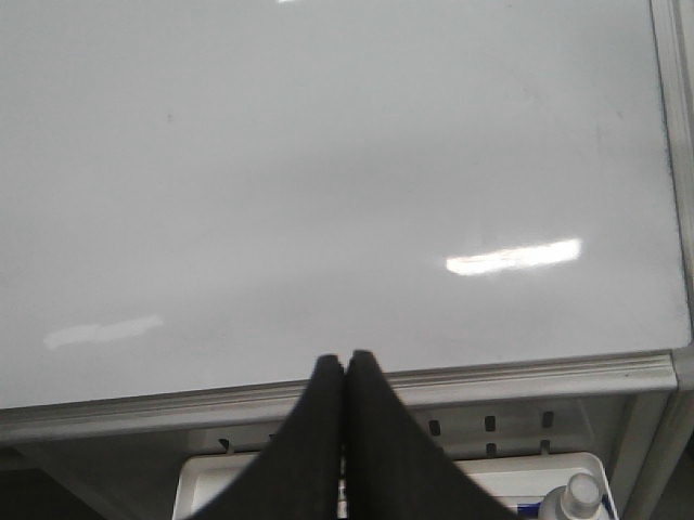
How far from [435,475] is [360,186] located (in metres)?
0.217

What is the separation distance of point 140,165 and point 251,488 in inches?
10.38

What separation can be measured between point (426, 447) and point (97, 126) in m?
0.286

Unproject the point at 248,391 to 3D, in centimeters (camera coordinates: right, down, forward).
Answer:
(-5.6, 7.8, 29.2)

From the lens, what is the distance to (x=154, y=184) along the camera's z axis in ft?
0.970

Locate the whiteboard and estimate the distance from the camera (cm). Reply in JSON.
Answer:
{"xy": [325, 184], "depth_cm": 28.2}

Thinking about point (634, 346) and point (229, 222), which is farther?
point (229, 222)

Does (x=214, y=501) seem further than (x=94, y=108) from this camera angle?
No

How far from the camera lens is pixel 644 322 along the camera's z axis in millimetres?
258

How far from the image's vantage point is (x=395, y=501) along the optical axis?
6.4 centimetres

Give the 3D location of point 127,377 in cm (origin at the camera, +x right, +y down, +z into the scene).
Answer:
(-12.7, 7.3, 30.2)

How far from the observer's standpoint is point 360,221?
0.917ft

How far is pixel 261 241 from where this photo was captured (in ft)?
0.946

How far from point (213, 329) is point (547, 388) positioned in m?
0.177

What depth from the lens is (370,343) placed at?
0.280m

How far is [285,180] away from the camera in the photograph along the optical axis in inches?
11.22

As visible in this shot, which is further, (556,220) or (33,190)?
(33,190)

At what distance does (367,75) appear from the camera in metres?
0.276
